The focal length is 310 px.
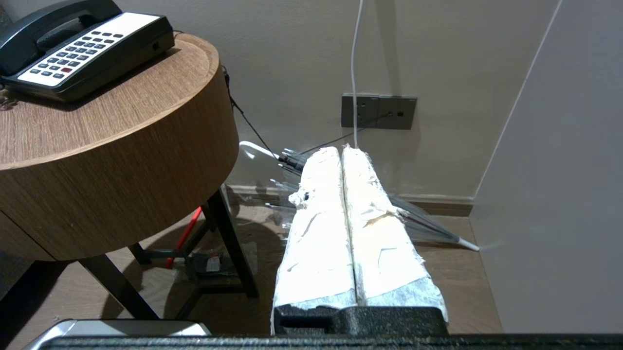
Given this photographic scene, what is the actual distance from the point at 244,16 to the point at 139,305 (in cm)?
60.4

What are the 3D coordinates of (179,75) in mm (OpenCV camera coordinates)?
(-193, -146, 448)

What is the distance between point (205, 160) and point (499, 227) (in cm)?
71.7

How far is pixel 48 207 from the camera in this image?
33.5 centimetres

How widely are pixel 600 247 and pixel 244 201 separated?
2.913ft

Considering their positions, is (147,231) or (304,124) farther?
(304,124)

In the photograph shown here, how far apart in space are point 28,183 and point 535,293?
2.684ft

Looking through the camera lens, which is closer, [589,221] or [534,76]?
[589,221]

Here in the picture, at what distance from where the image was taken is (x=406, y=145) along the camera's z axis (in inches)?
32.63

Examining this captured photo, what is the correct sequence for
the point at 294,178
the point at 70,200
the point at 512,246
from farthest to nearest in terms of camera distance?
the point at 294,178 → the point at 512,246 → the point at 70,200

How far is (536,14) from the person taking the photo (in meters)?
0.582

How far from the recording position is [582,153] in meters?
0.489

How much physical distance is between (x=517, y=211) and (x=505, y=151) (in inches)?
6.00

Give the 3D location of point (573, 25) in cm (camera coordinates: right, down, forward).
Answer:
(44.5, -25.9, 52.5)

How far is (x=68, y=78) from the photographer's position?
14.92 inches

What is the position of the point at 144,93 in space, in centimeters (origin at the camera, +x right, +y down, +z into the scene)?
(-22.6, -11.2, 41.4)

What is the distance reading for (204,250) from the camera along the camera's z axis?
92.8cm

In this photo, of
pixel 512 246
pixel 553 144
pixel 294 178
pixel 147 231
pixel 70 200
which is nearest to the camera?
pixel 70 200

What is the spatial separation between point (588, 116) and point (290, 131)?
60.8 cm

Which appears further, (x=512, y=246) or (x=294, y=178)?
(x=294, y=178)

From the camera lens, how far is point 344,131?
31.99 inches

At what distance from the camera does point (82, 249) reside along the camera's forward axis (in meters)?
0.386

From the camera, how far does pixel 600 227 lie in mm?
450
